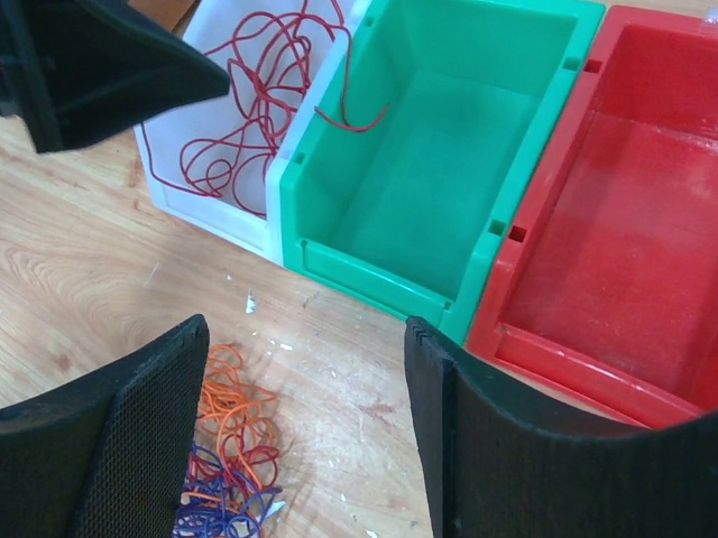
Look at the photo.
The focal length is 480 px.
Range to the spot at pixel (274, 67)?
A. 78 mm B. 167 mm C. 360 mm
C.
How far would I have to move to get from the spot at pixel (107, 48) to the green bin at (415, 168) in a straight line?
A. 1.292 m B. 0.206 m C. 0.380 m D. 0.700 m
B.
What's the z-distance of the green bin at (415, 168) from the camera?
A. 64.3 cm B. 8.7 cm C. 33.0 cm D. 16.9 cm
C.
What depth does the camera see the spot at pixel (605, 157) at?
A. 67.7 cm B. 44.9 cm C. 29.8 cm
C.
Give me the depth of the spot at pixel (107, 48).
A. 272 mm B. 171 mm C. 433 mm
B.
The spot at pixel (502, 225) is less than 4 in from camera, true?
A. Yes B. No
B.
